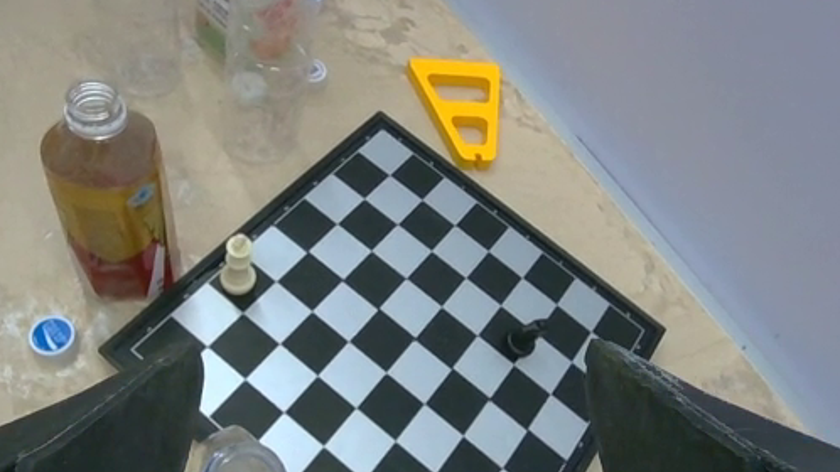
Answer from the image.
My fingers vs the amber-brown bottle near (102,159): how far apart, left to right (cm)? Estimate: 16.0 cm to the left.
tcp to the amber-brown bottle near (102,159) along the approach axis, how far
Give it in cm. 19.7 cm along the approach axis.
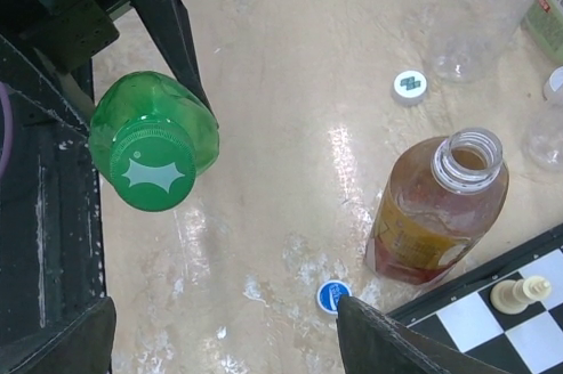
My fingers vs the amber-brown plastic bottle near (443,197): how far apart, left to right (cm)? Estimate: 11.5 cm to the right.
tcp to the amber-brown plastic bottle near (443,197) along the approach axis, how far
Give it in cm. 9.2 cm along the approach axis.
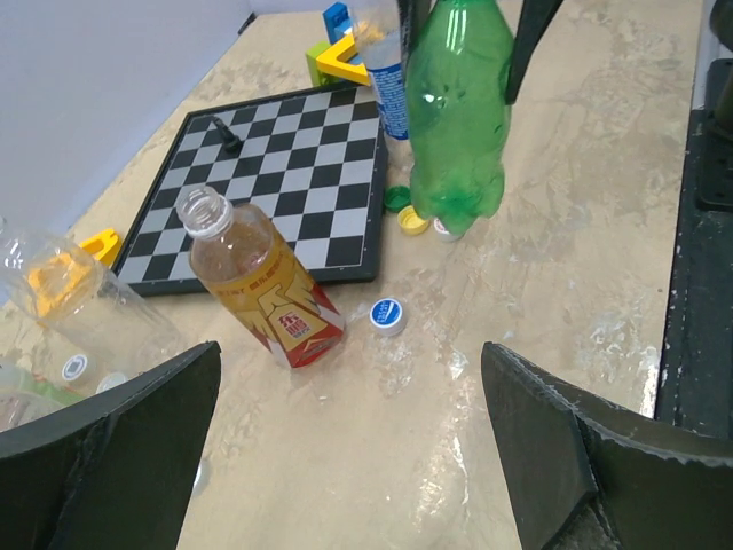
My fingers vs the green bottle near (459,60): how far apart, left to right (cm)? Estimate: 5.0 cm to the right.
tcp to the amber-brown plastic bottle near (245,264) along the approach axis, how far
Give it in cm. 11.6 cm along the approach axis.
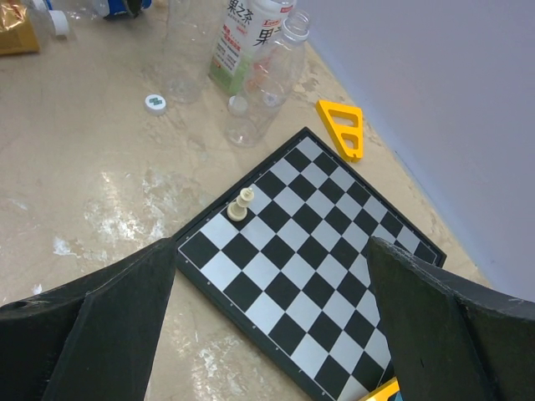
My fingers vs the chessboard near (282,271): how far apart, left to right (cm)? Estimate: 1.2 cm to the right.
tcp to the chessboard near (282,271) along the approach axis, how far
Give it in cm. 12.0 cm along the approach axis.
